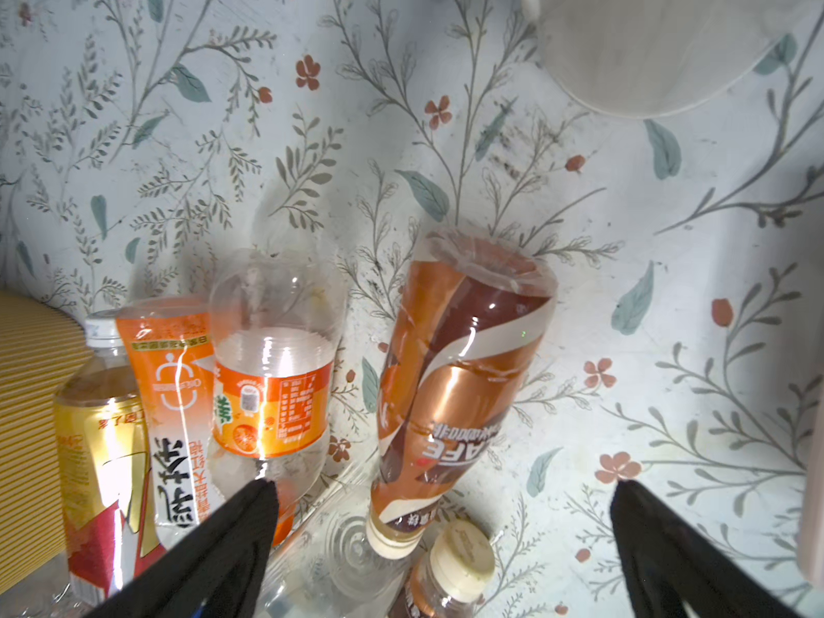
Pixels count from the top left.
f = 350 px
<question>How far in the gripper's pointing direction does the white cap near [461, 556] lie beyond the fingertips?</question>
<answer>around 40 millimeters</answer>
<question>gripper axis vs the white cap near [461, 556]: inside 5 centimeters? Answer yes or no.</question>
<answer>no</answer>
